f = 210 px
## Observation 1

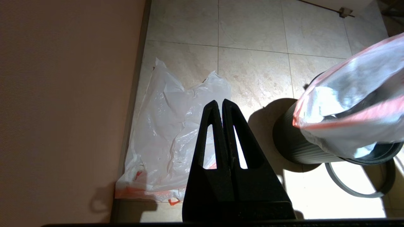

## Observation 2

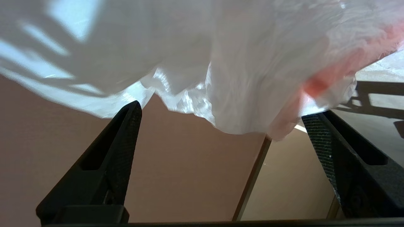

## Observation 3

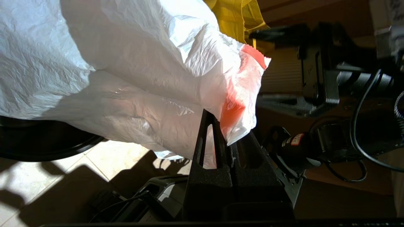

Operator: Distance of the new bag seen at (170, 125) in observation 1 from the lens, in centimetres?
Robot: The distance from the camera to the new bag seen at (170, 125) in observation 1 is 54.4 centimetres.
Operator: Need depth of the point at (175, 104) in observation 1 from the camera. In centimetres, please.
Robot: The distance between the camera and the point at (175, 104) in observation 1 comes out to 55.4 centimetres.
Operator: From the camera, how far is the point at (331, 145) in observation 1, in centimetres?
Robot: Measured from the camera, the point at (331, 145) in observation 1 is 45.1 centimetres away.
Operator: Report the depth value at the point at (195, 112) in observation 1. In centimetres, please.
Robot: Along the camera's viewing axis, the point at (195, 112) in observation 1 is 56.8 centimetres out.
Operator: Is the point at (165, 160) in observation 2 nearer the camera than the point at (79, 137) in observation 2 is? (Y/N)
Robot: N
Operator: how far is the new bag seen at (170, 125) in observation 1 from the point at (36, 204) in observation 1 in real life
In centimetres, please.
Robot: The straight-line distance between the point at (36, 204) in observation 1 and the new bag seen at (170, 125) in observation 1 is 32.8 centimetres.
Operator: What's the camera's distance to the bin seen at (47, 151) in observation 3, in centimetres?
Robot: The photo places the bin seen at (47, 151) in observation 3 at a depth of 34.7 centimetres.
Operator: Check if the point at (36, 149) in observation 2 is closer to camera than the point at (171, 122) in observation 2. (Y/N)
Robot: Y
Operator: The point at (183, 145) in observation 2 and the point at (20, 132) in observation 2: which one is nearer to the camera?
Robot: Comparing the point at (183, 145) in observation 2 and the point at (20, 132) in observation 2, the smaller distance from the camera belongs to the point at (20, 132) in observation 2.
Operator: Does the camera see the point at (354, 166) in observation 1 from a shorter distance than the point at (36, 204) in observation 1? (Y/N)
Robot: N
